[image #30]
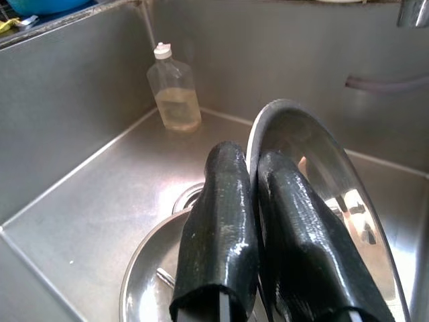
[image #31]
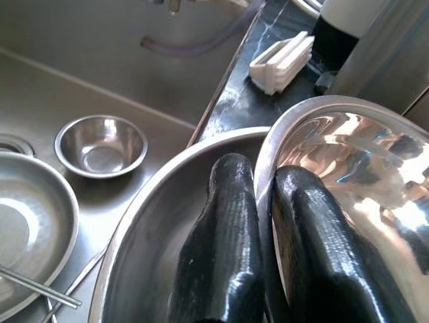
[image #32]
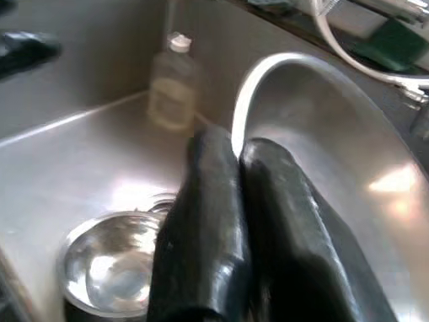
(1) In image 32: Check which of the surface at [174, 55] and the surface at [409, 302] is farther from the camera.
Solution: surface at [174, 55]
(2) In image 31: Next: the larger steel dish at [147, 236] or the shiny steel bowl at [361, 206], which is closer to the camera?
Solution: larger steel dish
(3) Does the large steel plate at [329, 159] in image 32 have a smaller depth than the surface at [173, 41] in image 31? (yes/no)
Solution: Yes
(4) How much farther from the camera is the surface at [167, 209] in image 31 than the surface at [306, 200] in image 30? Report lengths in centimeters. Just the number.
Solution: 6.3
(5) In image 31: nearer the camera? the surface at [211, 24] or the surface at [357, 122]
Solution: surface at [357, 122]
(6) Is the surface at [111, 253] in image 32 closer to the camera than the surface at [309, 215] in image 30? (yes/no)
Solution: No
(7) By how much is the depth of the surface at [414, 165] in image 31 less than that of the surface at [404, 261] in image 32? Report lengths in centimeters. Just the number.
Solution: 4.1
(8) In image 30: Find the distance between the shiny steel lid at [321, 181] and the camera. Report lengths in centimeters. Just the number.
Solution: 19.9
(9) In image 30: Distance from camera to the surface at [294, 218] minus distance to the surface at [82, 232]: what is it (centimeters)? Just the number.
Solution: -33.7
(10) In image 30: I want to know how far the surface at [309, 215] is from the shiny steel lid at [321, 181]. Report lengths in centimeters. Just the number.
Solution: 14.9
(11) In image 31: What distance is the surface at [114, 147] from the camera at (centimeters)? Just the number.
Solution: 44.6
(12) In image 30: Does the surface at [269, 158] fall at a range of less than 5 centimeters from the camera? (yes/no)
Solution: No
